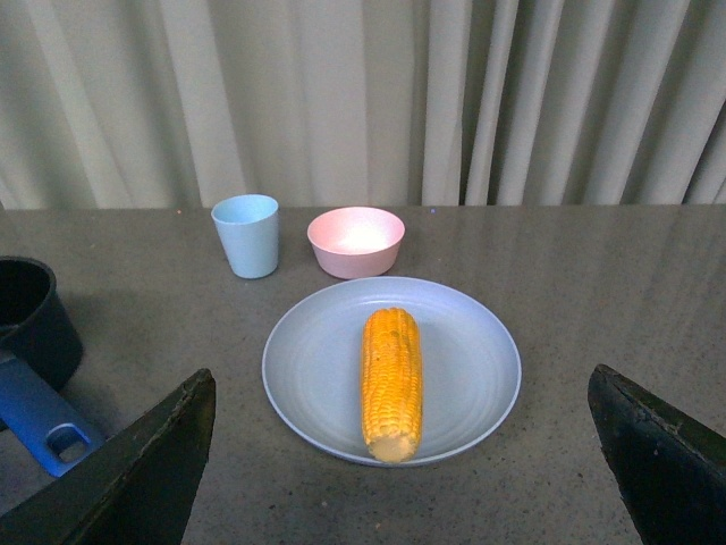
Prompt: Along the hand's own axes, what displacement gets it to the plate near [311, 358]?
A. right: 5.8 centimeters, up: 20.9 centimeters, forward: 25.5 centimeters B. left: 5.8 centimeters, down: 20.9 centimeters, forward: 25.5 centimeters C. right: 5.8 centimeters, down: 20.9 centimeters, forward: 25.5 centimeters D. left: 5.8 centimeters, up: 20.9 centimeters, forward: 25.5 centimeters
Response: B

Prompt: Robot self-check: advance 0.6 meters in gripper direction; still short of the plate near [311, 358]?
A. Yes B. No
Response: B

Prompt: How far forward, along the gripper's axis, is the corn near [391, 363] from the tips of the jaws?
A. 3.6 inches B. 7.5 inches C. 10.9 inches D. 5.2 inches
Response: B

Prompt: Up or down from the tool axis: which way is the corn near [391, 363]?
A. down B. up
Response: A

